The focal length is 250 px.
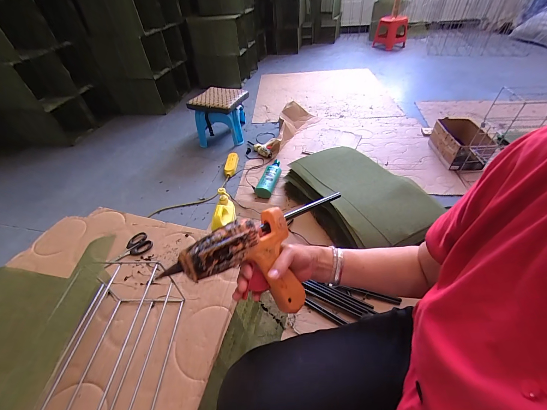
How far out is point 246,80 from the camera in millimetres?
2360

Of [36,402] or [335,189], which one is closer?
[36,402]

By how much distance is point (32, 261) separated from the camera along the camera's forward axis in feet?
1.934

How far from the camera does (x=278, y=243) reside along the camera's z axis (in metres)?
0.365

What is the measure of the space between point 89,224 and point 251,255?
0.570m

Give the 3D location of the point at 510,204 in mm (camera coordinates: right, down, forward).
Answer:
(206, 0, 215)

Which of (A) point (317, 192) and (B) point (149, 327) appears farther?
(A) point (317, 192)

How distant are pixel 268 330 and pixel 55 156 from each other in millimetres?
1802

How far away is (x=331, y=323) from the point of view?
0.774 m

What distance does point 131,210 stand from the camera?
1.247 meters

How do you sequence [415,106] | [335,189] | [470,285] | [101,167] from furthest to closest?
1. [415,106]
2. [101,167]
3. [335,189]
4. [470,285]

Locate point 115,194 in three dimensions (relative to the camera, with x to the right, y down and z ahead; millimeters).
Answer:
(-824, -56, 1290)

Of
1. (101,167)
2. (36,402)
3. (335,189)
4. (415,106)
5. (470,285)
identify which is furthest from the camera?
(415,106)

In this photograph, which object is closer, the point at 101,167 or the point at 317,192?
the point at 317,192

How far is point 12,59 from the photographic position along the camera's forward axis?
132.7 cm

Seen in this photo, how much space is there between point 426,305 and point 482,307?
0.067 m

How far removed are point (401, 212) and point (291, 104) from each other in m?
1.053

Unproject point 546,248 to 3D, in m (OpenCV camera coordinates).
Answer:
(0.201, 0.032, 0.182)

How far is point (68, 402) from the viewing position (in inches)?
15.52

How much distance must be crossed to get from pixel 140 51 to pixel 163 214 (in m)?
1.241

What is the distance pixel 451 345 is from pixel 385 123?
1649 mm

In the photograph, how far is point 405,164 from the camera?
4.295ft

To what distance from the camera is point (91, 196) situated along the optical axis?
1316mm
